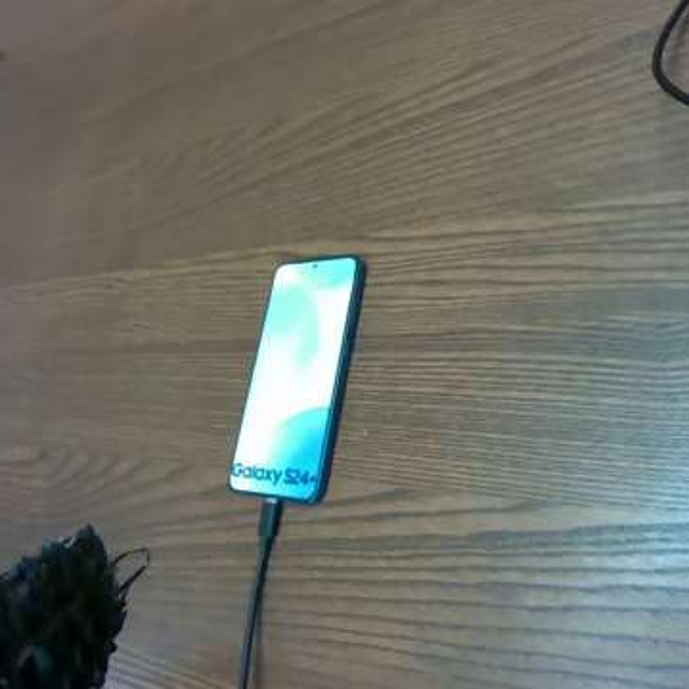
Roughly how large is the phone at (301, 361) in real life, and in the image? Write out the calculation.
Real size ≈ 15.7 cm
Edges: (274, 496), (322, 258)
Size in pixels = √((322 - 274)² + (496 - 258)²) = 243 px
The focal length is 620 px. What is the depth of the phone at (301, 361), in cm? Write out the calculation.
Distance = focal length × real size / size in pixels = 620 × 15.7 / 243 = 40.1 cm
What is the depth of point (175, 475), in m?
0.43
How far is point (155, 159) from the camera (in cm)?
58.7
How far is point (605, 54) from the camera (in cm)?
37.1
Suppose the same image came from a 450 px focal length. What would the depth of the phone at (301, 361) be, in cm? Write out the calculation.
Distance = focal length × real size / size in pixels = 450 × 15.7 / 243 = 29.1 cm
